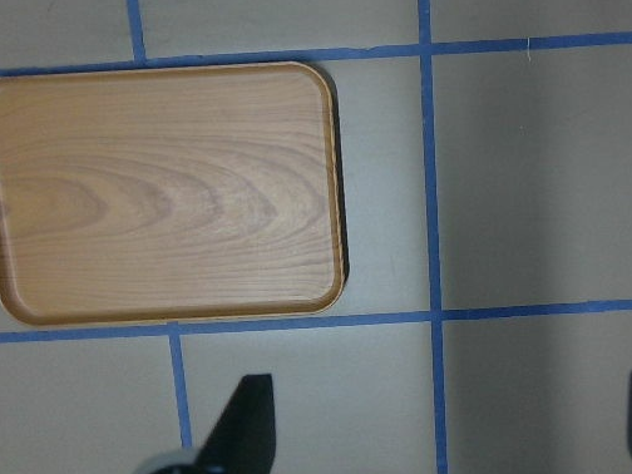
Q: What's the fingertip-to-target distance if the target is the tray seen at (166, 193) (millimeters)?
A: ~419 millimeters.
